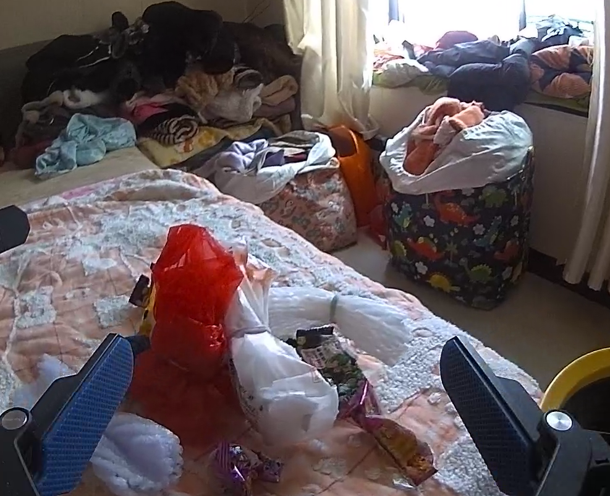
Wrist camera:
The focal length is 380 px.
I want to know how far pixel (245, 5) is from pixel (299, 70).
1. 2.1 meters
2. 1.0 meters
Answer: 2
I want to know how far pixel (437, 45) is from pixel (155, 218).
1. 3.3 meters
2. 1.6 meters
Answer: 2
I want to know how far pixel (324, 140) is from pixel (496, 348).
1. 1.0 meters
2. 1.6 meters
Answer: 1
